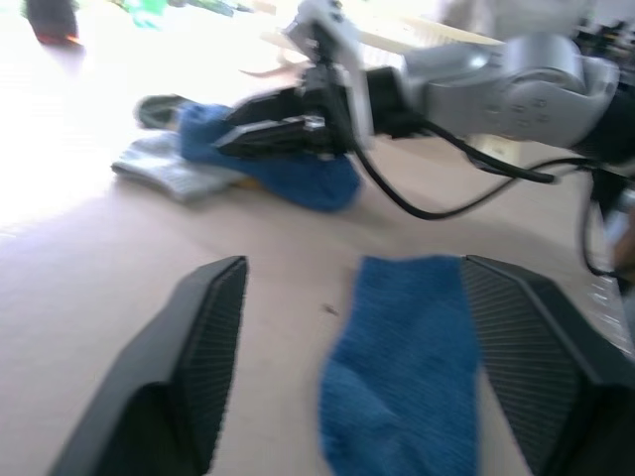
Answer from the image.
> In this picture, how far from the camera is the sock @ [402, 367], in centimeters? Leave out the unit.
20.3
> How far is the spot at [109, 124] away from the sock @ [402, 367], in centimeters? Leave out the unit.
32.6
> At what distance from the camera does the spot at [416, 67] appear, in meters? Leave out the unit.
0.269
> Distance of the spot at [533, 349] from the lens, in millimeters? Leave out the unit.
72
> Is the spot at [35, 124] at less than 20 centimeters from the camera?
No
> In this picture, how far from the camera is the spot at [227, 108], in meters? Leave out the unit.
0.323
